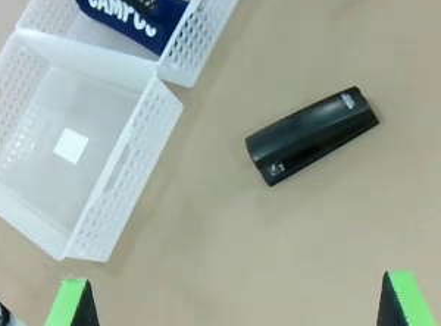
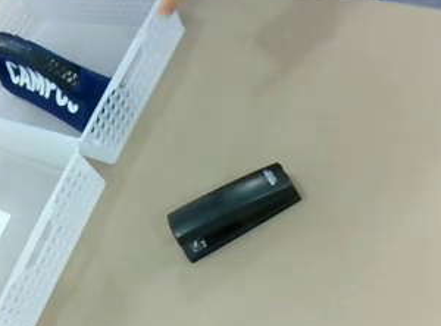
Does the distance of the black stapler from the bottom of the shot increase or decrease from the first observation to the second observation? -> decrease
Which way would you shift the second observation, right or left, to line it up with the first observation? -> right
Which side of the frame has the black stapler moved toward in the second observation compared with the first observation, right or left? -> left
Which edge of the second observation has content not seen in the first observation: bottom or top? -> top
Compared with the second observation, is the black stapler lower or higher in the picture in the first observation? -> higher
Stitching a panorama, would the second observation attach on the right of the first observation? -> yes
